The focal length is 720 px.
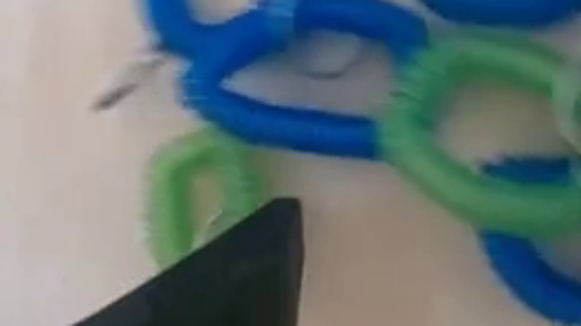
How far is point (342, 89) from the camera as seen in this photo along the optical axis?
0.168m

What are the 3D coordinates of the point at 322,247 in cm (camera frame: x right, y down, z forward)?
(0.8, 2.0, 17.6)

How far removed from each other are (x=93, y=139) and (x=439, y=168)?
0.348ft

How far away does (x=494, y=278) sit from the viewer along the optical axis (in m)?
0.158

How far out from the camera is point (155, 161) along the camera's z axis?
0.629 ft

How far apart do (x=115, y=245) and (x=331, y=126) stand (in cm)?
7.8

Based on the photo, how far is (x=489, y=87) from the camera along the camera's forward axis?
14.8cm

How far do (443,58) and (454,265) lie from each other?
1.95 inches

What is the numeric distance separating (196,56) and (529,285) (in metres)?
0.092

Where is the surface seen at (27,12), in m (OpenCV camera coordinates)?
(-0.074, -0.043, 0.214)

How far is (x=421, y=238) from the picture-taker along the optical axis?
0.165m

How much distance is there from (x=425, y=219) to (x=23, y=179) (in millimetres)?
119

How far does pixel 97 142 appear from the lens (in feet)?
0.671

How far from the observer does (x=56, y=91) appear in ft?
0.690

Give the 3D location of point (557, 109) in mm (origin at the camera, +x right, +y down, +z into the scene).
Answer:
(53, -11, 137)

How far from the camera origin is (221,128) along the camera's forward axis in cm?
17.1

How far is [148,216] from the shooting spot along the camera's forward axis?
0.195 meters
